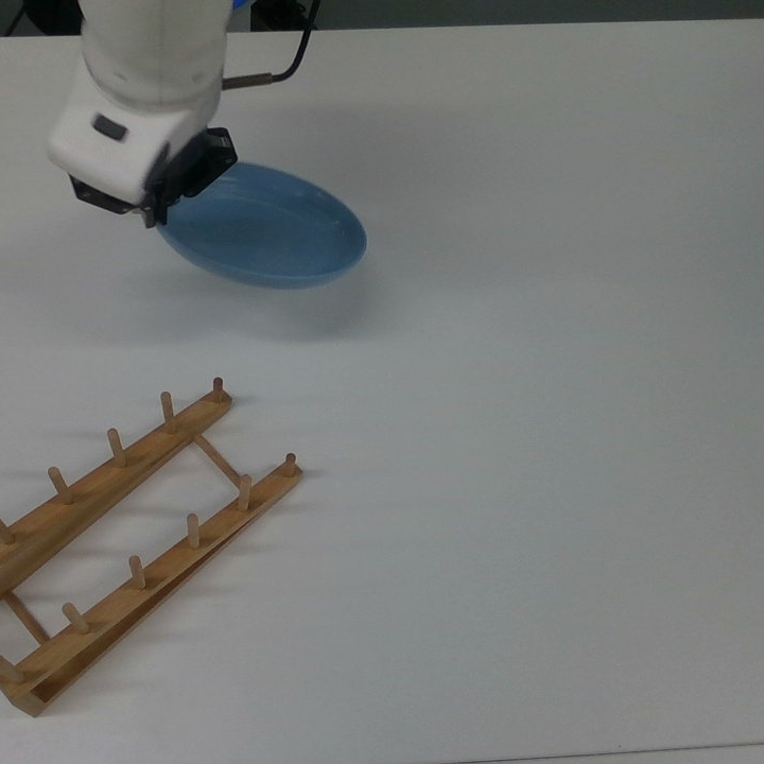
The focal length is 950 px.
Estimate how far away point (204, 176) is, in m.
0.735
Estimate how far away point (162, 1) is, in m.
0.483
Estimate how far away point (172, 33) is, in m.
0.506
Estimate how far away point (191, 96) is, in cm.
57.0
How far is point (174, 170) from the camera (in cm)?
65.9
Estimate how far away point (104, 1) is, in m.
0.492
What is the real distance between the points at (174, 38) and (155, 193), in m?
0.262
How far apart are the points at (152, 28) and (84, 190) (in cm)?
21.6
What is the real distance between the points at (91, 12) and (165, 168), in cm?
15.3
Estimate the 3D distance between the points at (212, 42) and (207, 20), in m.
0.032
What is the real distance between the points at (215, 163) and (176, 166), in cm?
7.5
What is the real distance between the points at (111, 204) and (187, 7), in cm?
25.4
